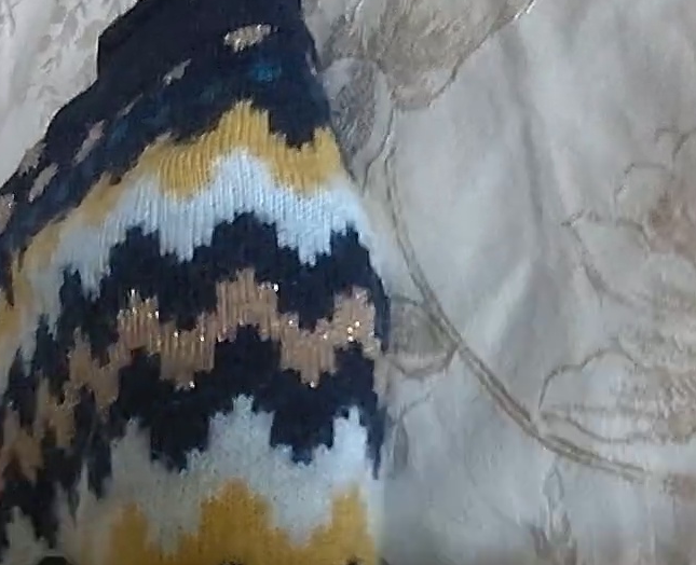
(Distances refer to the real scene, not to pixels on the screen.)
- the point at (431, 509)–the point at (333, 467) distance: 0.04 metres.
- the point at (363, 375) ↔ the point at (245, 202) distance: 0.03 metres.
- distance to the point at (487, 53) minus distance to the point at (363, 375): 0.04 metres.
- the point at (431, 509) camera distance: 0.14 metres.
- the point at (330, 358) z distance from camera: 0.12 metres.
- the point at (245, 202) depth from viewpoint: 0.13 metres.
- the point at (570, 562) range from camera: 0.12 metres.
